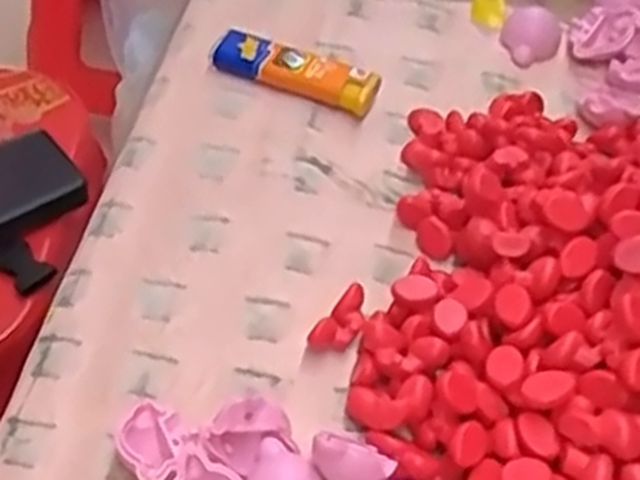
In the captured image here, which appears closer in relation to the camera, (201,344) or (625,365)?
(625,365)

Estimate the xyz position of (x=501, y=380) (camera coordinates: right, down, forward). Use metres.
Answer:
(0.064, 0.050, 0.342)

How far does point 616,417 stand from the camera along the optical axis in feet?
1.06

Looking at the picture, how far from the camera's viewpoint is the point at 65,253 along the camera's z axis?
0.73 m

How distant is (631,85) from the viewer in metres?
0.48

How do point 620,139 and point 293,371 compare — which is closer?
point 293,371

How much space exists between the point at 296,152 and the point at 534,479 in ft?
0.60

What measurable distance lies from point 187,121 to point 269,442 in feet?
0.57

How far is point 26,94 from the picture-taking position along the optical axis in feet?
2.63

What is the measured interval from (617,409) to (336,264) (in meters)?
0.13

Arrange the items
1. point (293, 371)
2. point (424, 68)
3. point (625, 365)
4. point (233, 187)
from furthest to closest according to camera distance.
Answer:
point (424, 68) → point (233, 187) → point (293, 371) → point (625, 365)

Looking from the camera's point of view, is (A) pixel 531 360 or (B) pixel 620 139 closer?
(A) pixel 531 360

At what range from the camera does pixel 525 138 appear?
42.3cm

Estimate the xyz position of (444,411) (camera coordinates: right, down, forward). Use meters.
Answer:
(0.043, 0.059, 0.333)

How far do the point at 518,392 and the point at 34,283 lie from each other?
17.24 inches

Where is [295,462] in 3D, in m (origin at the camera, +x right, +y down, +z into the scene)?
(-0.008, 0.077, 0.327)

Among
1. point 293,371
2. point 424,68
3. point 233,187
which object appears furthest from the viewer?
point 424,68

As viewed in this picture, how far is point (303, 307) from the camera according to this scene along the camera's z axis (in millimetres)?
383

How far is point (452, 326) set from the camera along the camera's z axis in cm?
36.0

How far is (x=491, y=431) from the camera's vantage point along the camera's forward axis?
0.34 m

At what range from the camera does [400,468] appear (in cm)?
32.4

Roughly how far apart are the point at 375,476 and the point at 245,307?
96mm
